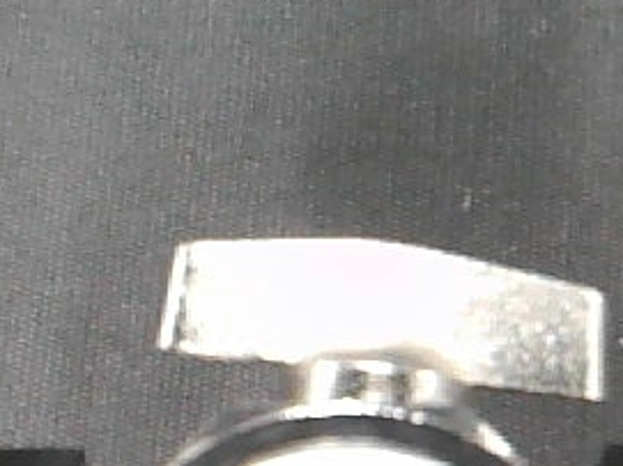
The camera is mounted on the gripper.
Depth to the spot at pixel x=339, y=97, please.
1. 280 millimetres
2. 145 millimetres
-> 1
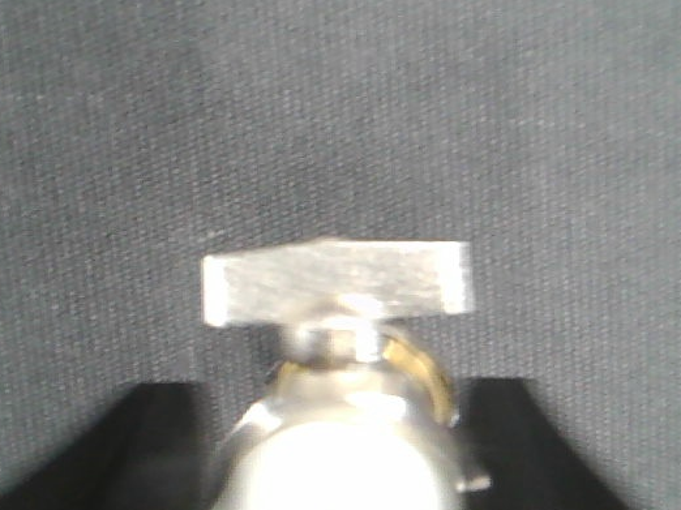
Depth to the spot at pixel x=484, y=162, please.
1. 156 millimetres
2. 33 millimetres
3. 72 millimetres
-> 1
